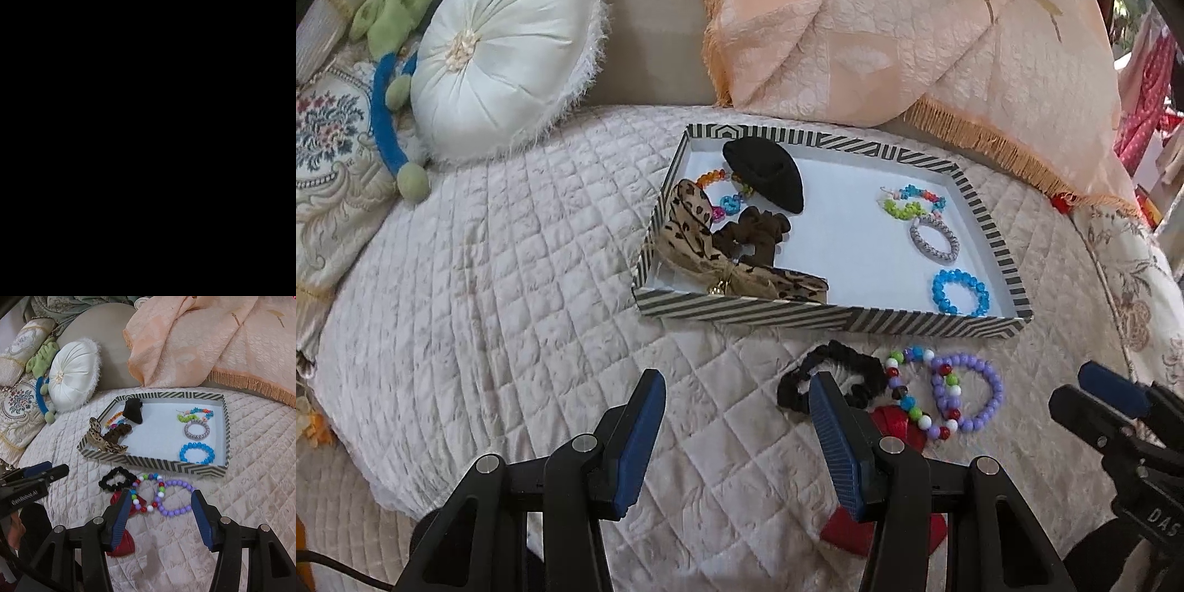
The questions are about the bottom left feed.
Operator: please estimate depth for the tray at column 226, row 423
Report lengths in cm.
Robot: Approximately 25.9 centimetres.
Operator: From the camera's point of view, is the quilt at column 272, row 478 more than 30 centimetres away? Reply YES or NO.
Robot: NO
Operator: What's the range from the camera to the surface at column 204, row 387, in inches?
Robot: About 17.1 inches.
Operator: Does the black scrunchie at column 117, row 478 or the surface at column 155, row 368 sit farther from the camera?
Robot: The surface at column 155, row 368 is further away.
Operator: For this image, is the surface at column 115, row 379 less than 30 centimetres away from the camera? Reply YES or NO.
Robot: NO
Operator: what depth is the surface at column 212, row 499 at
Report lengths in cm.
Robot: I'd say 19.1 centimetres.
